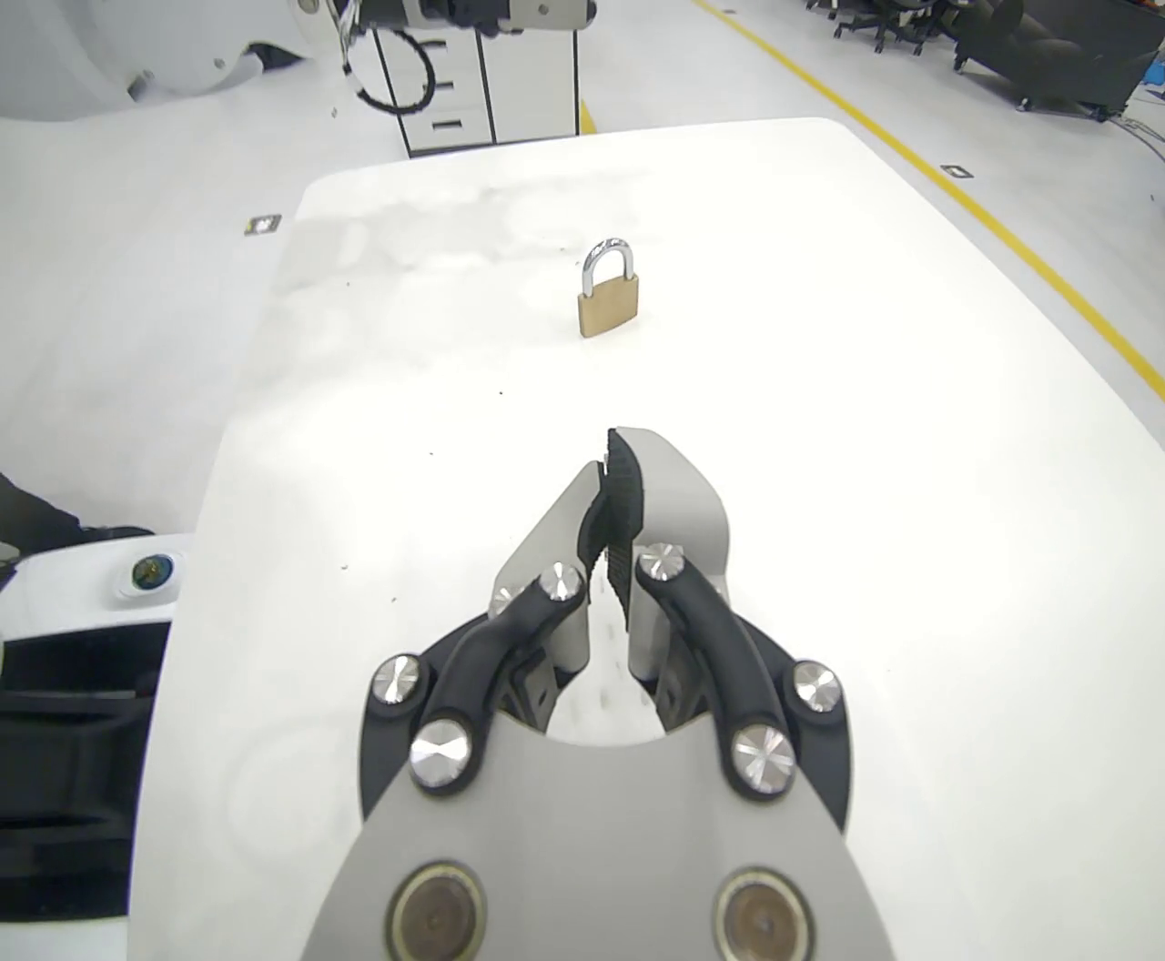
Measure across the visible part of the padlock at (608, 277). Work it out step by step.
Real size ≈ 6.0 cm
Edges: (608, 238), (608, 330)
Size in pixels = 330 − 238 = 92 px
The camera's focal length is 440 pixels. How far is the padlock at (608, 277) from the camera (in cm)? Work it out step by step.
Distance = focal length × real size / size in pixels = 440 × 6.0 / 92 = 28.7 cm
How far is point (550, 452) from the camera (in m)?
0.252
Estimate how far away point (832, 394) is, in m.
0.270
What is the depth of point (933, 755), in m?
0.165
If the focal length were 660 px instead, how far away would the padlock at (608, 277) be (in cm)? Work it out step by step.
Distance = focal length × real size / size in pixels = 660 × 6.0 / 92 = 43.0 cm
